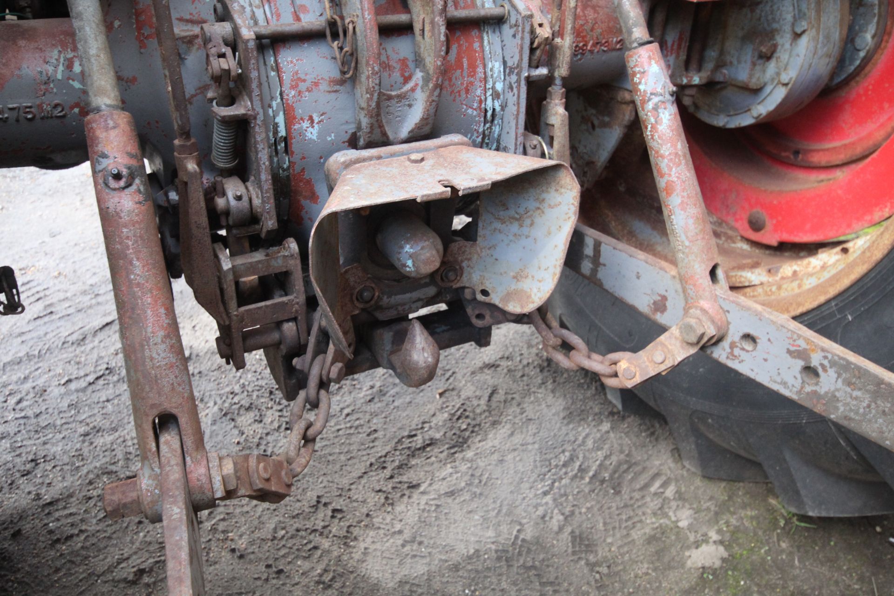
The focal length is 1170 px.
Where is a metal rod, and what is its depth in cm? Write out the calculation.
Pixel: (142, 303)
Endpoints: (110, 110), (199, 507)
Size in pixels = sqrt((199 - 110)^2 + (507 - 110)^2) = 407 px
Real size ≈ 34.9 cm
Distance = focal length * real size / size in pixels = 1170 * 34.9 / 407 = 100.3 cm
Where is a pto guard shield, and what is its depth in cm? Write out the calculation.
Pixel: (503, 224)
Endpoints: (310, 240), (576, 211)
Size in pixels = sqrt((576 - 310)^2 + (240 - 211)^2) = 268 px
Real size ≈ 26.4 cm
Distance = focal length * real size / size in pixels = 1170 * 26.4 / 268 = 115.3 cm
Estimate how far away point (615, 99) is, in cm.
142.3
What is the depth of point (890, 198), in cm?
129.6
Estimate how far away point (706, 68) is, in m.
1.442
